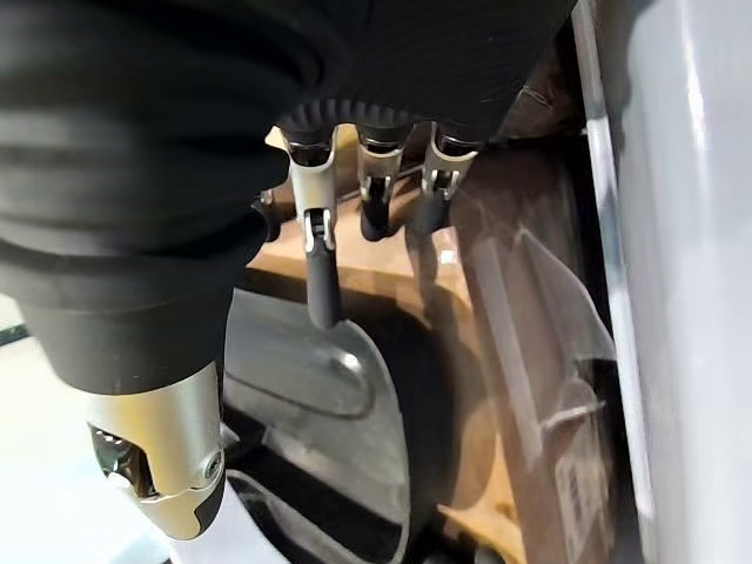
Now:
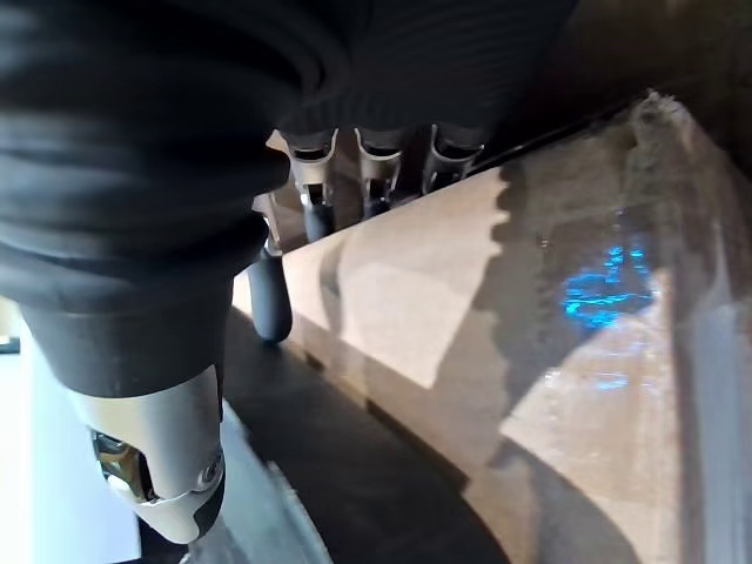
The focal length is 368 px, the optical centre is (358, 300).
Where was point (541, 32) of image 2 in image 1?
on the gripper
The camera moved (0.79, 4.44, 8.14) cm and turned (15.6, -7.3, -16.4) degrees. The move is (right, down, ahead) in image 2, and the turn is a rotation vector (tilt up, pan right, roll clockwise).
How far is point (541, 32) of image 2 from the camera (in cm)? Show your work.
Same point in image 1: it moves with the camera, so can't triangulate
Depth by eye ≈ 5.8 cm
